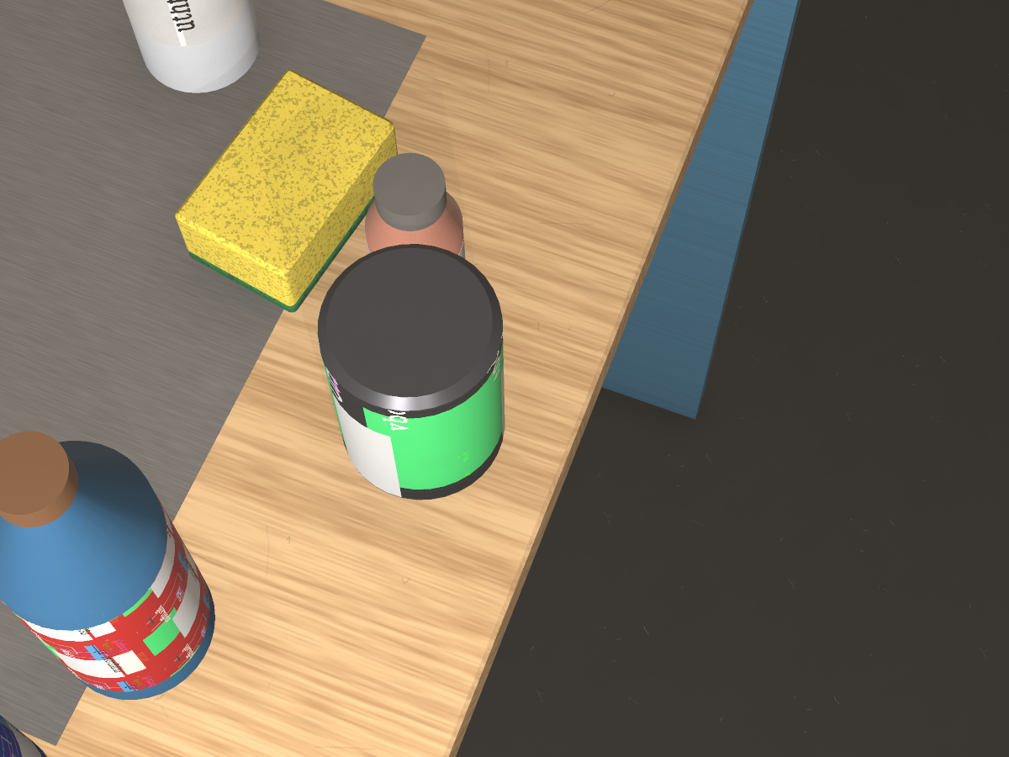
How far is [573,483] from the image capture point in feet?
5.55

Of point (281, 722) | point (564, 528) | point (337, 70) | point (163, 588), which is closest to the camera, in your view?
point (163, 588)

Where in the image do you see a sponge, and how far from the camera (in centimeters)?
(287, 190), 77.8 centimeters

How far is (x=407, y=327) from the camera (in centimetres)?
67.2

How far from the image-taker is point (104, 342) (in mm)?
793

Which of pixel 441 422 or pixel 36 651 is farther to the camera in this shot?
pixel 36 651

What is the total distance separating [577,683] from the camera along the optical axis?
1609 millimetres

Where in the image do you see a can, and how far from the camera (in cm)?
(415, 369), 66.5 cm

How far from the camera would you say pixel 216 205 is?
2.544ft

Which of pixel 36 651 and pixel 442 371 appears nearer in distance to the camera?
pixel 442 371

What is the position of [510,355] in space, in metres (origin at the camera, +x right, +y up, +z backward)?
(0.003, 0.011, -0.788)

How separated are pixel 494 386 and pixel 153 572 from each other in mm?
158

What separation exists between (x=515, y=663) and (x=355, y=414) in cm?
97.0

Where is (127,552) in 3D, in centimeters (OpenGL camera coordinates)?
(-13.5, -6.2, -60.7)

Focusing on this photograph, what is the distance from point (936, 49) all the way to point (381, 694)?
1384mm

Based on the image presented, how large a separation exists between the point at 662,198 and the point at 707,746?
88.3cm

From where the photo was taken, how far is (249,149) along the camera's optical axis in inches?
31.01

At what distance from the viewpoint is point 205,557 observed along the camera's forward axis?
750 millimetres

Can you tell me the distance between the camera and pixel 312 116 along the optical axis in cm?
79.5
